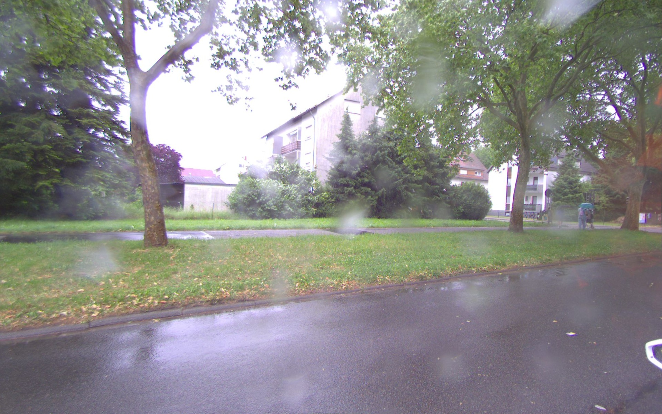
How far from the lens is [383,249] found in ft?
31.2

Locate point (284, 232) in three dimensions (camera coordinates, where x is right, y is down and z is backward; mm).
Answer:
(-1653, 745, -11539)

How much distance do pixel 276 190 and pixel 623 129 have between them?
86.7 ft

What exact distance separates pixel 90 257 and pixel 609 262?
1308 centimetres

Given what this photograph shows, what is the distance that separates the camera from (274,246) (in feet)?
29.4

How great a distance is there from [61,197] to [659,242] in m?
30.1

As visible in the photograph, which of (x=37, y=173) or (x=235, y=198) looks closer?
(x=37, y=173)

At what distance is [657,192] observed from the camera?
51.4m

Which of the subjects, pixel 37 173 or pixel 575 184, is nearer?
pixel 37 173

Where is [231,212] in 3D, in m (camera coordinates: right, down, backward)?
(-7.19, 0.22, -23.82)

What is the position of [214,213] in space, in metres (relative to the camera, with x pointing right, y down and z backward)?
(-8.02, 0.26, -22.99)

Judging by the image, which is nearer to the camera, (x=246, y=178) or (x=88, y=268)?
(x=88, y=268)

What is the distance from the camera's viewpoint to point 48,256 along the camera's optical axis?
657cm

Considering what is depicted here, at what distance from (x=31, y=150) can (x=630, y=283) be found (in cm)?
2263

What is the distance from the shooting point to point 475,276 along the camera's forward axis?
26.4ft

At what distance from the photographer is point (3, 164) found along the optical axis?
15.1 metres

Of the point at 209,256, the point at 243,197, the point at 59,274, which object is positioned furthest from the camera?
the point at 243,197

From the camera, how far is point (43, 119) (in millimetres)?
16512

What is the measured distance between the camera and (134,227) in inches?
469

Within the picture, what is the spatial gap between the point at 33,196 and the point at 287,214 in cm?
1436

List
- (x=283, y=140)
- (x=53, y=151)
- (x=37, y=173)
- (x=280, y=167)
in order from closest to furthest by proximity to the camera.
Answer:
(x=53, y=151), (x=37, y=173), (x=280, y=167), (x=283, y=140)

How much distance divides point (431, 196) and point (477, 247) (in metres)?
23.0

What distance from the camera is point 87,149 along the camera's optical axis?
18.5 metres
